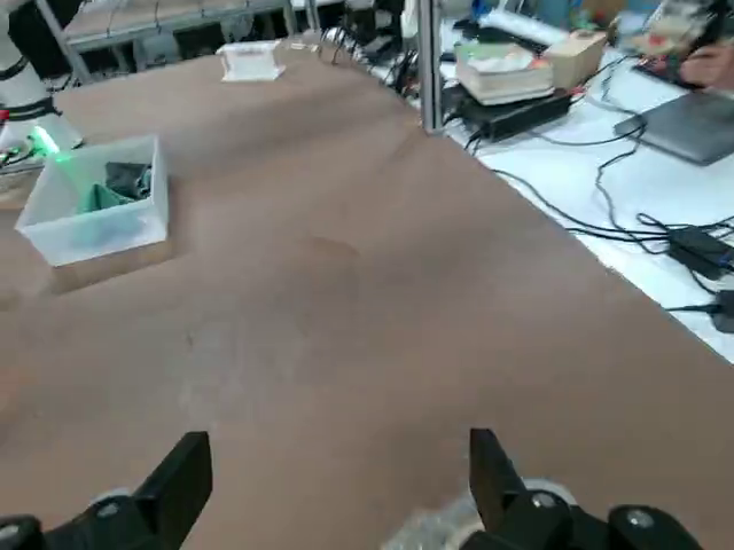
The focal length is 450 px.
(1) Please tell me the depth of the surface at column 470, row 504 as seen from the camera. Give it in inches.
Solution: 18.7
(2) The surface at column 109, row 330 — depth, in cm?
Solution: 73.9
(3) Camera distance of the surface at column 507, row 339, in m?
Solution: 0.626
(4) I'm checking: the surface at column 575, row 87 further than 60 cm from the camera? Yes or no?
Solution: yes
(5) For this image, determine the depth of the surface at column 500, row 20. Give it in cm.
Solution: 175.6
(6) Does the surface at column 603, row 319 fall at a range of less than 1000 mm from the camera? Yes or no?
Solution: yes
